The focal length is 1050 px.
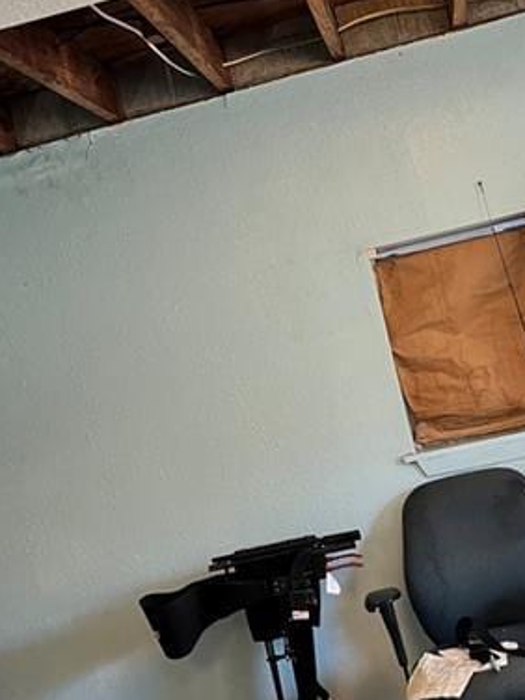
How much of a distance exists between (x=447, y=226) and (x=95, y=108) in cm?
124

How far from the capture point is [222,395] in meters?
3.66

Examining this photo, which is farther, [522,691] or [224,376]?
[224,376]

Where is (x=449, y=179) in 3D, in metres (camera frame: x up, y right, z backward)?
(0.58, 0.63, -3.51)

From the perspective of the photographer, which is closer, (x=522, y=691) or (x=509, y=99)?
(x=522, y=691)

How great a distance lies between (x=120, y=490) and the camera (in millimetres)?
3741

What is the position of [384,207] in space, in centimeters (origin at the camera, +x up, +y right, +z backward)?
(49, 41, -355)

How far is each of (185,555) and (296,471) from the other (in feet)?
1.60

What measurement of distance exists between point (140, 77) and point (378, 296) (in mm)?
1150

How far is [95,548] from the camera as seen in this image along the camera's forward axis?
3756 millimetres

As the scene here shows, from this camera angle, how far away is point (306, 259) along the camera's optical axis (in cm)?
360

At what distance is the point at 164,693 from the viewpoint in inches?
146

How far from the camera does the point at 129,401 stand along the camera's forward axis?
372 cm

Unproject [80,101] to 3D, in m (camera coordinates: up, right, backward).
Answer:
(0.80, -0.59, -3.31)

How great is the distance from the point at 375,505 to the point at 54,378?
3.95 ft

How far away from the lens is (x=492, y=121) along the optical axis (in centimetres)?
348

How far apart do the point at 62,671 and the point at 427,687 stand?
139cm

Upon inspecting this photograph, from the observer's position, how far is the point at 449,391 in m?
3.58

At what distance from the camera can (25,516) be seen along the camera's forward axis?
3.80 metres

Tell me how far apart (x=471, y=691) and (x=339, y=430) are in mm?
954

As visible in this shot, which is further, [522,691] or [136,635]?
[136,635]
